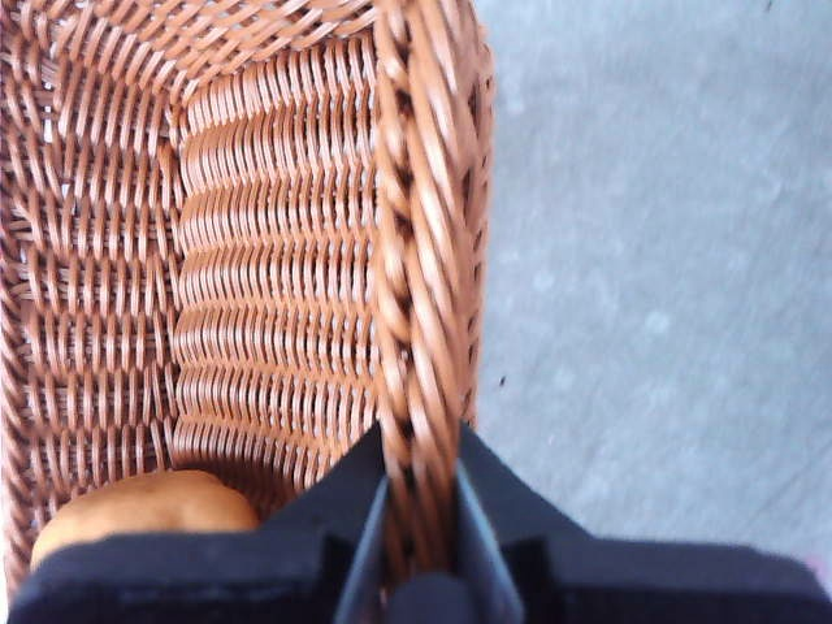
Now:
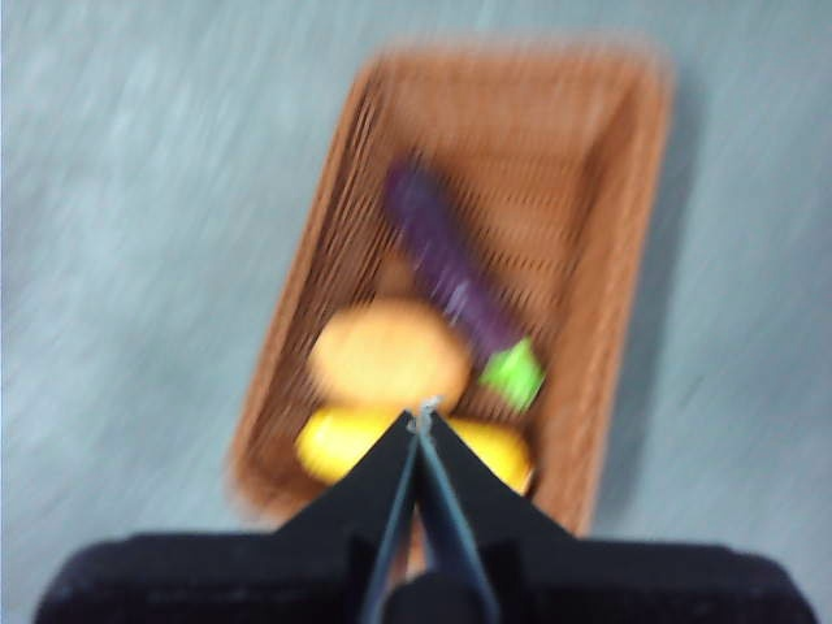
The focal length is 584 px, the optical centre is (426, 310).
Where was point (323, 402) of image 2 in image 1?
hidden
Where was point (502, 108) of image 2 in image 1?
out of view
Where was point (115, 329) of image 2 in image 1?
hidden
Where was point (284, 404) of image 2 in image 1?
hidden
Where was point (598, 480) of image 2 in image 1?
out of view
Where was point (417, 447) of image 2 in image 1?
on the gripper
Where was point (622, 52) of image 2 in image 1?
out of view
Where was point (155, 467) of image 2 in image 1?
hidden
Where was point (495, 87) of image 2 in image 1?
out of view
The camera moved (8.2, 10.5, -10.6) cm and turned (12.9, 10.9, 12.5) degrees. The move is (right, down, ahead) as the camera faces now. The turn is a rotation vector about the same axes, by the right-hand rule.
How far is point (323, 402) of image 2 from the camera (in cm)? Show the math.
In image 1: hidden, so can't triangulate
Depth by eye ≈ 35.9 cm
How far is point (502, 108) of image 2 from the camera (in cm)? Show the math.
In image 1: out of view, so can't triangulate
Depth by eye ≈ 37.9 cm
